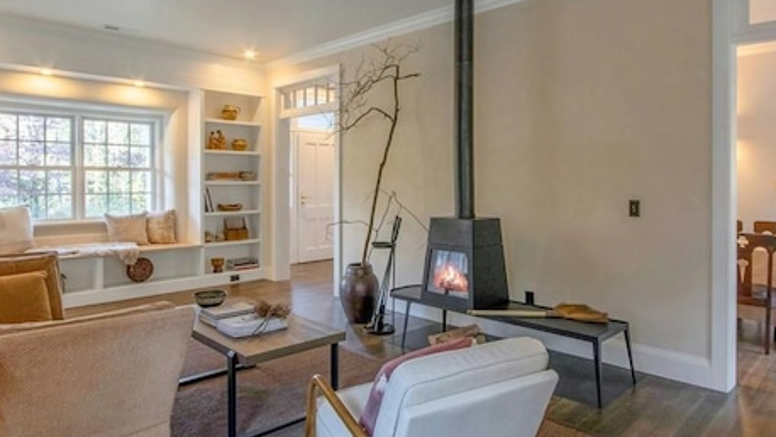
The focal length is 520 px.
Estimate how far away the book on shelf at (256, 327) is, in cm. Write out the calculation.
Opposite edges: (218, 331), (287, 318)
Actual size ≈ 37.5 cm
Size in pixels = √((287 − 218)² + (331 − 318)²) = 70 px
Depth = focal length × actual size / size in pixels = 520 × 37.5 / 70 = 278.6 cm
